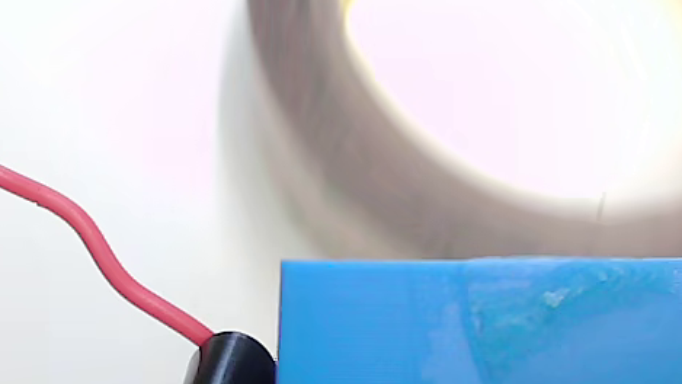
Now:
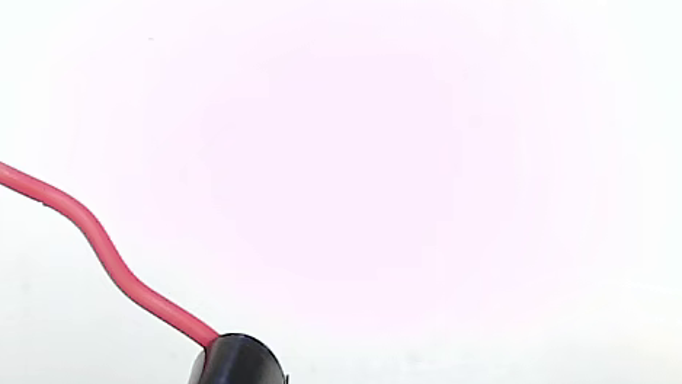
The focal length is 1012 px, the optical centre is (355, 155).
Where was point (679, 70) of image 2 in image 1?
out of view
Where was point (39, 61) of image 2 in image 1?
out of view
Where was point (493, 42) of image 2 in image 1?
out of view
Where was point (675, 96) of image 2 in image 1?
out of view
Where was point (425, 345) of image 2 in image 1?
out of view
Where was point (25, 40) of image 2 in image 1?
out of view
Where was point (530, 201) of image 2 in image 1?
out of view
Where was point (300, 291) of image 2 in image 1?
out of view
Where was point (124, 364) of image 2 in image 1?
out of view
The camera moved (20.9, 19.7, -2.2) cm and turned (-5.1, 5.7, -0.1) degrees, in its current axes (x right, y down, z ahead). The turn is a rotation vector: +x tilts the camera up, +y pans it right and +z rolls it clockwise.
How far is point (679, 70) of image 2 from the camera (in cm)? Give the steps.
Match in image 1: out of view, so can't triangulate
Depth ≈ 28.3 cm
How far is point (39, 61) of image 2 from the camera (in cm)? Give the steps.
Match in image 1: out of view, so can't triangulate
Depth ≈ 26.4 cm
